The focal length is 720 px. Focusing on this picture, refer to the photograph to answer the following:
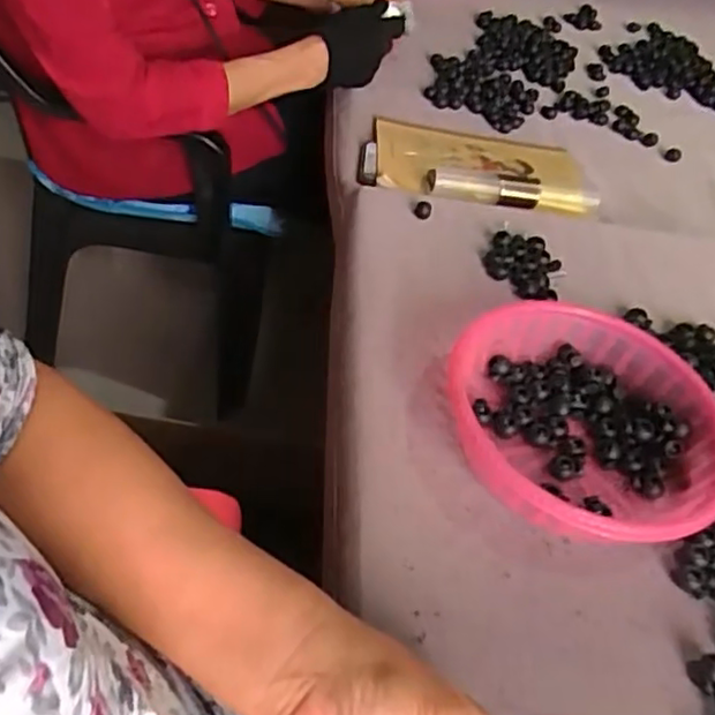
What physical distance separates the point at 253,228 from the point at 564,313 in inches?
19.68

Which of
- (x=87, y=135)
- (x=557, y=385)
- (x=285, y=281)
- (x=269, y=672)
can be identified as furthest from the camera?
(x=285, y=281)

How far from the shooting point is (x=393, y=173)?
670 millimetres

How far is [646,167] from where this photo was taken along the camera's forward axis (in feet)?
2.67

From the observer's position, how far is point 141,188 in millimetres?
842

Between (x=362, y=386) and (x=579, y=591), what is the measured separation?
0.18 m

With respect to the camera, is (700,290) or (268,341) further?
(268,341)

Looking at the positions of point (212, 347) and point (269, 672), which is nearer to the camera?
point (269, 672)

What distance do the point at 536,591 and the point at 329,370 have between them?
0.20 m

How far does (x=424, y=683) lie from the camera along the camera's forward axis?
0.31m

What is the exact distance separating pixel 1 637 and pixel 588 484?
36.7 centimetres

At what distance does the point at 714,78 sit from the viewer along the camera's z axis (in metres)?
0.97

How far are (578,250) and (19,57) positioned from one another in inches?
22.53

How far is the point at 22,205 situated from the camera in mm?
1192

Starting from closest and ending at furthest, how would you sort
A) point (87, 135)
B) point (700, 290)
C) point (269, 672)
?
1. point (269, 672)
2. point (700, 290)
3. point (87, 135)

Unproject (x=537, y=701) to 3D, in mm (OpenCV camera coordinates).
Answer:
(88, 171, 382)

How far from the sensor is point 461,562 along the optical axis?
1.391 ft

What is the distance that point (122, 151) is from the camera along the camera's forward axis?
774 millimetres

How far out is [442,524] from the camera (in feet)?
1.43

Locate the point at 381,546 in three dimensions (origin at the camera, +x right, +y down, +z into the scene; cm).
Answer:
(1.2, 10.6, 42.1)

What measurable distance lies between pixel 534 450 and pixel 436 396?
2.86 inches

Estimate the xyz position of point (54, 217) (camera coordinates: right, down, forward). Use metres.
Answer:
(-0.407, -0.188, 0.923)

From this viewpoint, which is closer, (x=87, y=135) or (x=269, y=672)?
(x=269, y=672)
